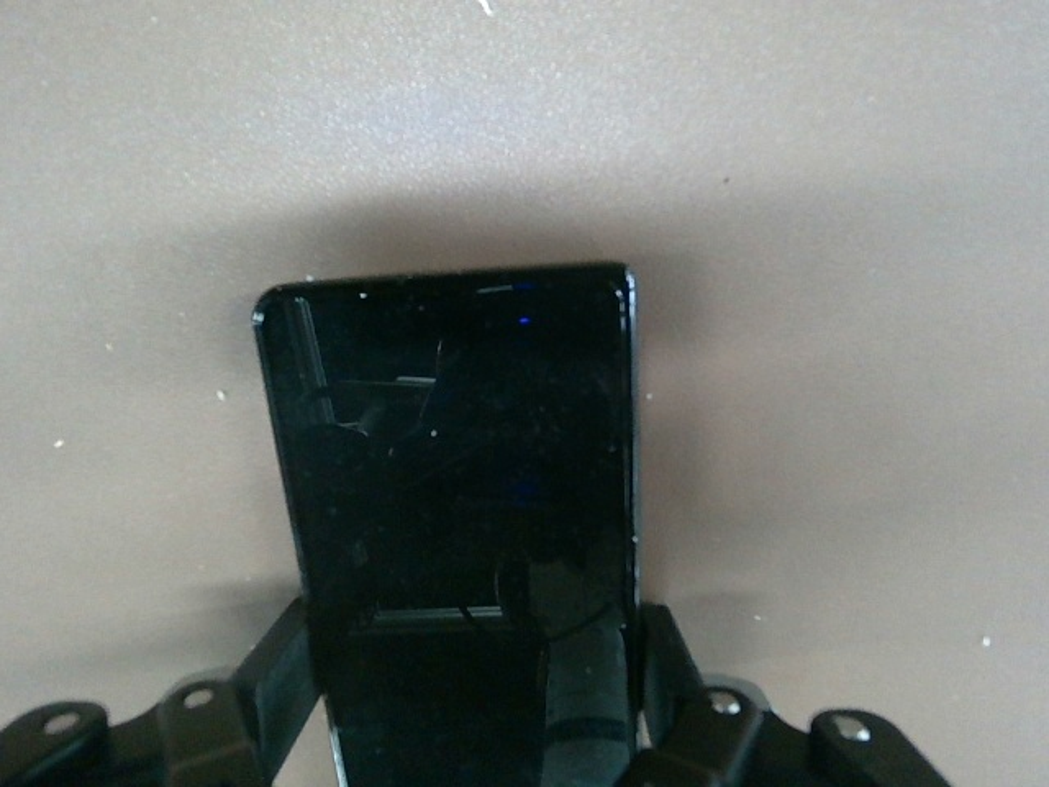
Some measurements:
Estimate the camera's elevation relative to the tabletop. roughly 12.6 centimeters
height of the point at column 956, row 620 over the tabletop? roughly 0.0 centimeters
